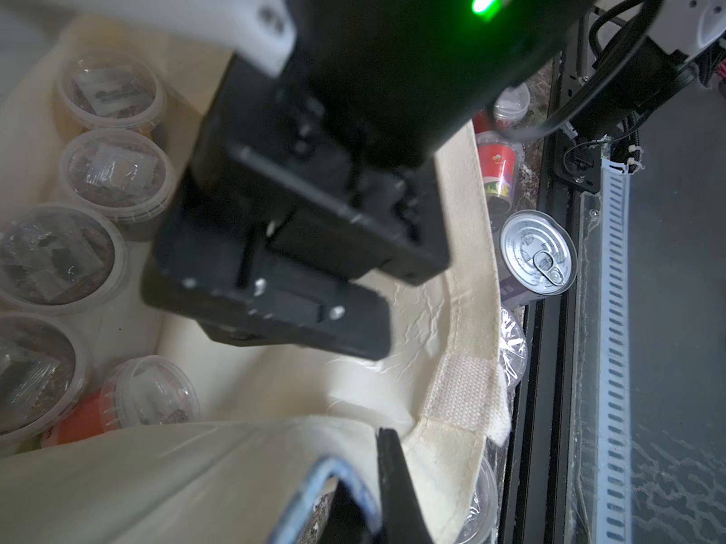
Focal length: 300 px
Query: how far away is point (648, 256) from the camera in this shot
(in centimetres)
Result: Close to 38.3 centimetres.
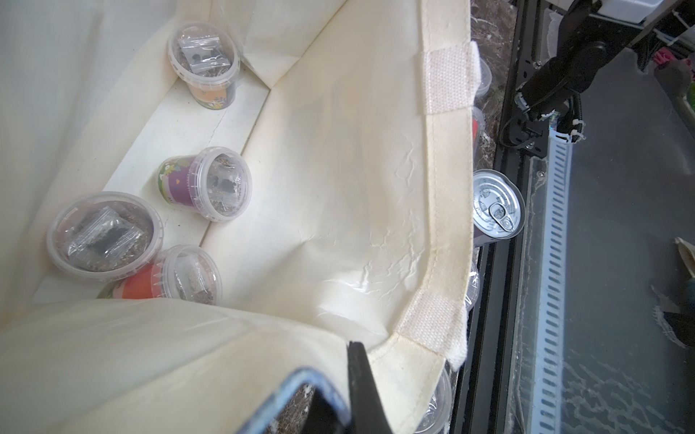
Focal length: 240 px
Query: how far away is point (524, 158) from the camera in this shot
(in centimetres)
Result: Close to 39.6 centimetres.
